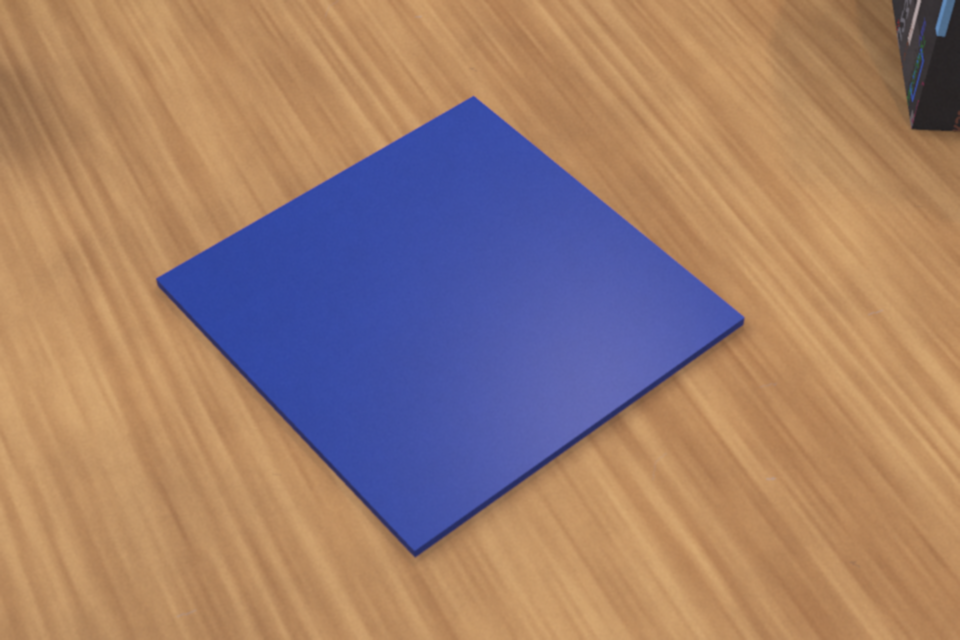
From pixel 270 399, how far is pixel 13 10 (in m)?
0.171

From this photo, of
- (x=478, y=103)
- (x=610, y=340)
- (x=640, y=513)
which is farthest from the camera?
(x=478, y=103)

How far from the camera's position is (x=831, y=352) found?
16.33 inches

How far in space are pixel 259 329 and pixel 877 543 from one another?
15.7 centimetres

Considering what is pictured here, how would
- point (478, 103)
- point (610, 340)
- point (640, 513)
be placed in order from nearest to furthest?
point (640, 513)
point (610, 340)
point (478, 103)

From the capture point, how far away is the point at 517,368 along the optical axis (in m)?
0.408

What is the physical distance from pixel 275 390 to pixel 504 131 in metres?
0.106

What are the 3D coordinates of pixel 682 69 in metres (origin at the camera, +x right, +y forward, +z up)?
(0.058, 0.481, 0.072)

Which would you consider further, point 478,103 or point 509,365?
point 478,103

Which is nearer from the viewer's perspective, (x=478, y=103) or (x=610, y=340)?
(x=610, y=340)

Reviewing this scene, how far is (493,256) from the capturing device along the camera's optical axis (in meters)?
0.431

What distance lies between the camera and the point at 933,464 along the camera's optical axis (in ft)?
1.290

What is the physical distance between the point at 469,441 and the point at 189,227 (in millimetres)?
103

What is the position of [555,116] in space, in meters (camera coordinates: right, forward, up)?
(0.021, 0.468, 0.057)

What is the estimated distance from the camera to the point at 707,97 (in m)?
0.473

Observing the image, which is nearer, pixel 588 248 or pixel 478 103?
pixel 588 248

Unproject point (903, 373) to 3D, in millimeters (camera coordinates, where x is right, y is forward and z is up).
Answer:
(104, 410, -13)

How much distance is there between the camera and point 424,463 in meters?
0.390

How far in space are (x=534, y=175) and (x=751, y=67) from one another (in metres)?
0.079

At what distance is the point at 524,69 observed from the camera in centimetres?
48.1

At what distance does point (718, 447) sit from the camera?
0.396 m

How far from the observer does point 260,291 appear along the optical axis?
1.389 ft

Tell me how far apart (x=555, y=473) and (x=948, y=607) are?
9.3cm
